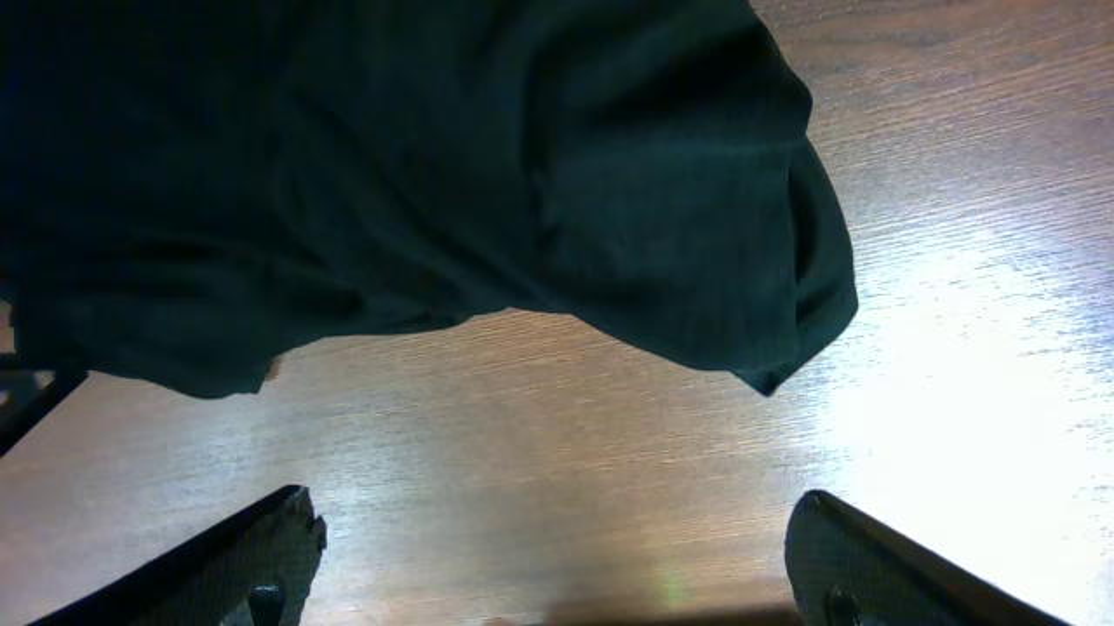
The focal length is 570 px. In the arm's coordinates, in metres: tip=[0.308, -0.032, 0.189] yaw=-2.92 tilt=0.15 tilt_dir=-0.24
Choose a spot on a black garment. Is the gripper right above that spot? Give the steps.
Black garment: at (303, 171)
Going straight down, the gripper lands at: (608, 245)
Offset right in the image: about -0.155 m
Offset up in the image: about 0.032 m
Image right, in the arm's axes = (cos(yaw), sin(yaw)) = (cos(-2.92), sin(-2.92)) = (-0.976, -0.220)
Image up, in the arm's axes = (-sin(yaw), cos(yaw)) = (0.220, -0.976)
Move = offset right * image right + offset up * image up = -0.155 * (-0.976, -0.220) + 0.032 * (0.220, -0.976) = (0.158, 0.003) m
New position = tip + move = (0.308, -0.032) + (0.158, 0.003) = (0.466, -0.029) m
Length of the move = sqrt(0.158^2 + 0.003^2) = 0.158 m
Lined up (within 0.02 m)? 0.158 >= 0.02, so no
